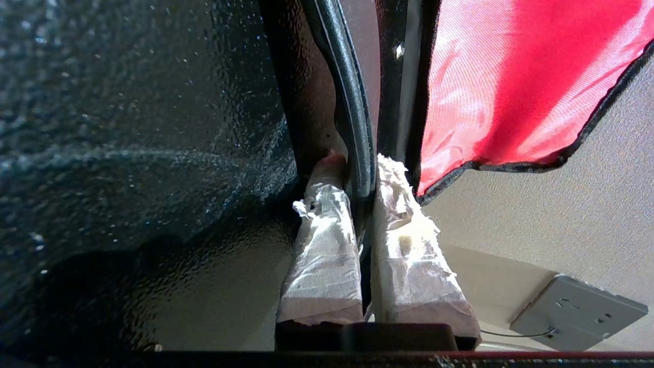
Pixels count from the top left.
What's the depth to the spot at (x=625, y=192)?
A: 505 mm
B: 298 mm
C: 176 mm
Answer:
B
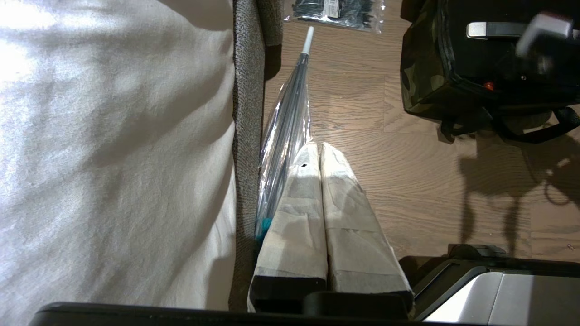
What's the depth to the bag at (x=421, y=77)?
A: 941 mm
B: 559 mm
Answer:
B
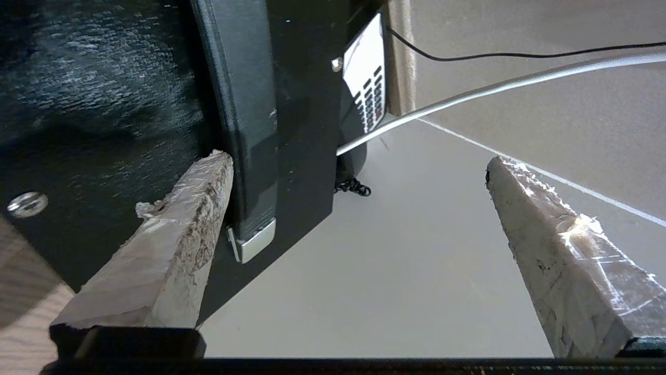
What's the depth to the spot at (x=389, y=220)?
A: 490 mm
B: 1064 mm
C: 722 mm
Answer:
A
